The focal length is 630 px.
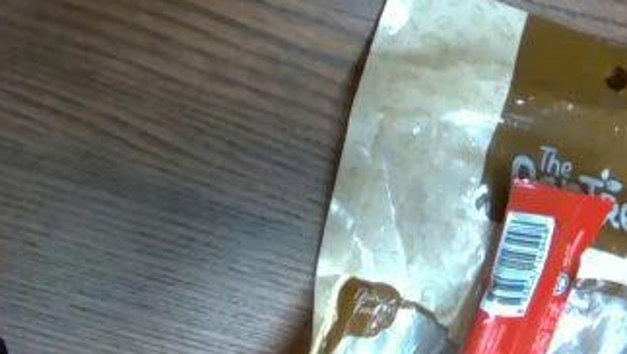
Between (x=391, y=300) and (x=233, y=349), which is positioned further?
(x=233, y=349)

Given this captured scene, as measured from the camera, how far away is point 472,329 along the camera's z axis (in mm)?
201

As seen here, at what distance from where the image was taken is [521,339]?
0.654 ft

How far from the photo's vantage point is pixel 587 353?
22.2cm

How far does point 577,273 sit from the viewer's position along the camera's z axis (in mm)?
199

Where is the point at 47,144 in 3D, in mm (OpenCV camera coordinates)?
(-86, -11, 207)

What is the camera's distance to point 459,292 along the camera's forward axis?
0.695ft

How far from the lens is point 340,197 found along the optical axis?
8.29 inches

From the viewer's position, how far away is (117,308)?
0.754 ft

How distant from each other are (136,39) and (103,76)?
0.016 m

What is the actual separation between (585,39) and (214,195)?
0.434 feet

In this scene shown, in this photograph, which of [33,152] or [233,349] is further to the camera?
[233,349]

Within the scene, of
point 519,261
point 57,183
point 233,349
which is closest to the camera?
point 519,261

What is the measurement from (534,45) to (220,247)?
4.92 inches

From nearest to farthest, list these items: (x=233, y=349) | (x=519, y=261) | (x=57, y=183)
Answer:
(x=519, y=261) → (x=57, y=183) → (x=233, y=349)

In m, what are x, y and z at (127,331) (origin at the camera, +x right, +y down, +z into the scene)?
(-0.067, 0.056, 0.233)

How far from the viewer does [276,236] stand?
0.221 metres

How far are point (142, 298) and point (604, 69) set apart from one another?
176mm

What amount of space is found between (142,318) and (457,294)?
0.112 m

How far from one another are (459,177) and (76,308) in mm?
141

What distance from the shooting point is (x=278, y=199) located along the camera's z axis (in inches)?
8.52

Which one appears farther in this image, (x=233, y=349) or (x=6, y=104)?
(x=233, y=349)

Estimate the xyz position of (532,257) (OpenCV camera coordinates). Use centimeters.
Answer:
(6.7, 2.4, 19.0)
